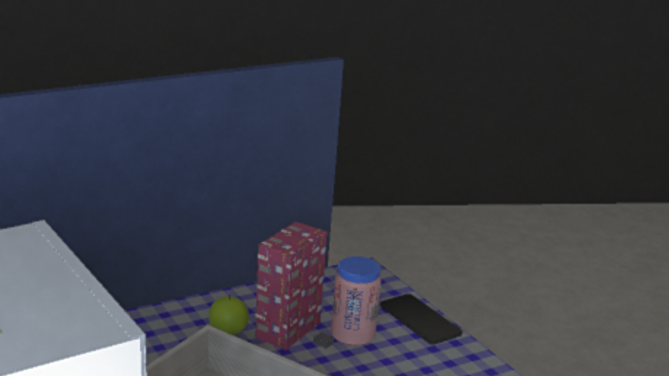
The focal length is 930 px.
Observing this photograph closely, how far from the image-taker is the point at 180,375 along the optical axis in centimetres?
133.2

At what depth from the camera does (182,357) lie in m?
1.326

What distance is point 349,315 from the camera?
1465mm

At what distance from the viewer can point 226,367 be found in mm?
1372

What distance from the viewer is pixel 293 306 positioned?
144.7cm

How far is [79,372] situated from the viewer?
2.389 feet
